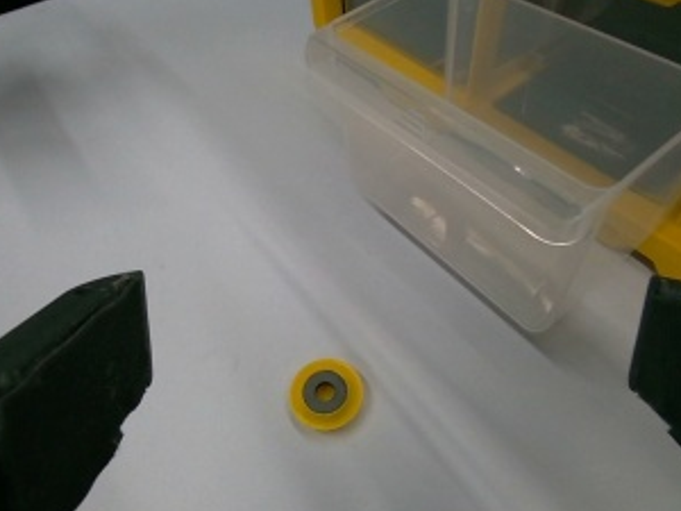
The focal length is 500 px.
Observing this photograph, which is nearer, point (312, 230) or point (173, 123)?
point (312, 230)

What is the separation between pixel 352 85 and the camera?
0.17 m

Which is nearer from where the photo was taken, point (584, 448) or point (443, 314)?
point (584, 448)

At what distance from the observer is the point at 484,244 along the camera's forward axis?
0.18 metres

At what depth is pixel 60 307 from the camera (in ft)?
0.24

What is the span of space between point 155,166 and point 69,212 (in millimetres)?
55

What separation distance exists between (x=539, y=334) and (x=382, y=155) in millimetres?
102

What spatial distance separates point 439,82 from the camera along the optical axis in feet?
0.79

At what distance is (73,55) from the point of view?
387mm

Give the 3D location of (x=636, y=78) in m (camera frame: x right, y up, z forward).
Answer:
(0.102, 0.061, 0.168)

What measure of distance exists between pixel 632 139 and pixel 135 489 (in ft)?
0.76

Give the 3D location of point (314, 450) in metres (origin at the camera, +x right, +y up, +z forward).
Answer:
(-0.010, -0.076, 0.192)

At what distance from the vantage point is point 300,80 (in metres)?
0.34

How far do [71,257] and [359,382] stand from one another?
0.560ft

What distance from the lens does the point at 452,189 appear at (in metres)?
0.17

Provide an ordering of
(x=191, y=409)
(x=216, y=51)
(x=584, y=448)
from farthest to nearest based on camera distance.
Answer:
(x=216, y=51), (x=191, y=409), (x=584, y=448)

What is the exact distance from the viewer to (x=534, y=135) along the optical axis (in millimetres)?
220
